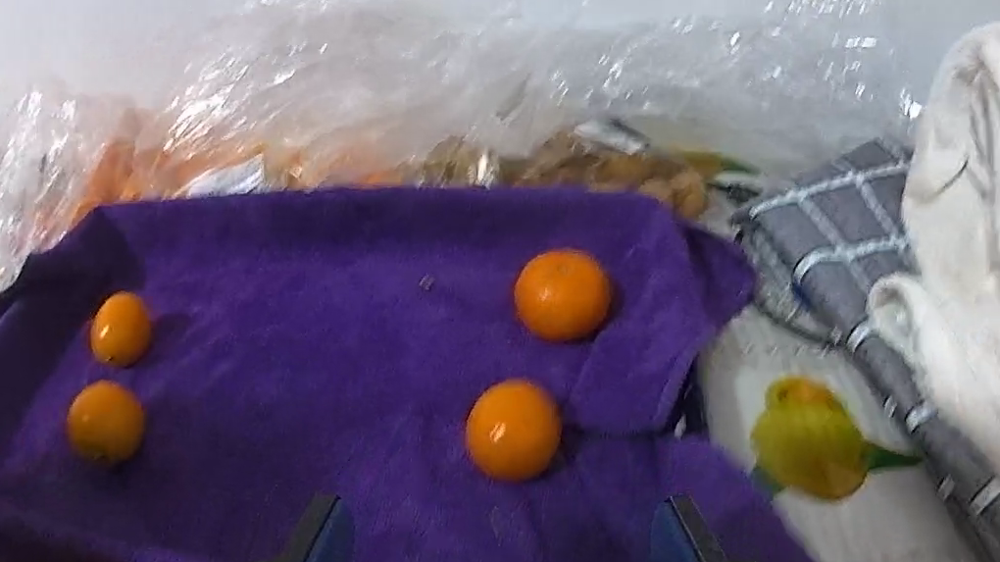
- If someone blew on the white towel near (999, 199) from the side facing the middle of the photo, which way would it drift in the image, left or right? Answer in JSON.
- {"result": "right"}
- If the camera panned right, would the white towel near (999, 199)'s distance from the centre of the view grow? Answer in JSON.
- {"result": "no"}
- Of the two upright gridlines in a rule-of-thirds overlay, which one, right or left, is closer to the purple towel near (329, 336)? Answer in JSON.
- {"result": "left"}
